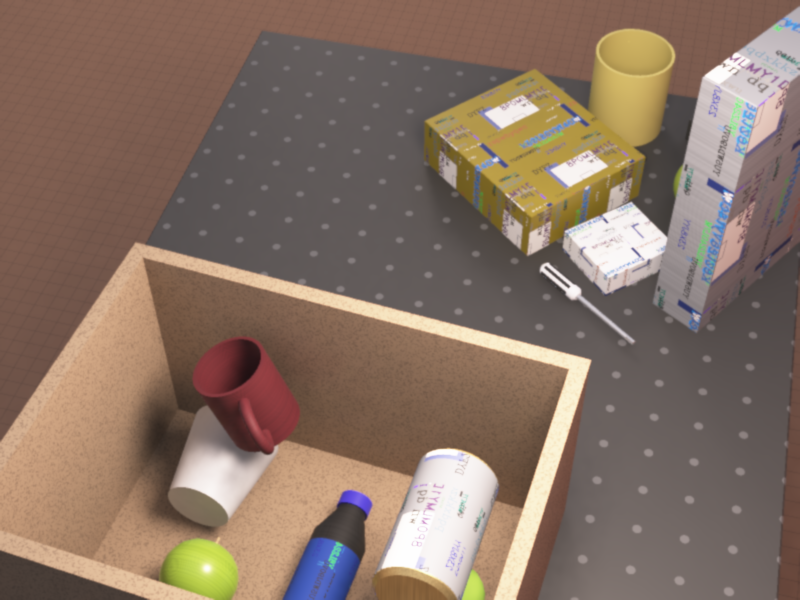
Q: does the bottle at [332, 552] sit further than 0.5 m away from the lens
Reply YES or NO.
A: YES
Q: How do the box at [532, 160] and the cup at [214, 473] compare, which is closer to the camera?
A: Should be the cup.
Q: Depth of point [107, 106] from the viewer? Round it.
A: About 2.5 m from the camera.
